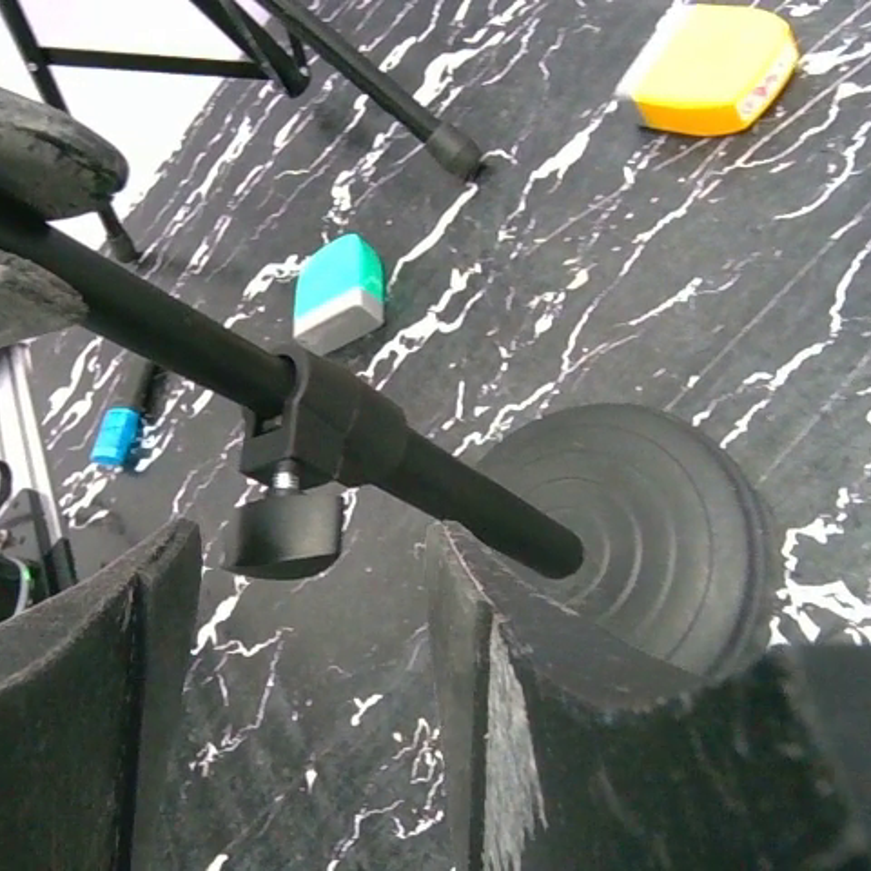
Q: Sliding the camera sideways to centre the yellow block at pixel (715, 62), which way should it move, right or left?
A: Right
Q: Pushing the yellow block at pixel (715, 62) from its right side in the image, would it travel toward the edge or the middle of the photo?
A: The middle
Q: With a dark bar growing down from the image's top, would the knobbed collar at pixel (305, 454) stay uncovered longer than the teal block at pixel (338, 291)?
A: Yes
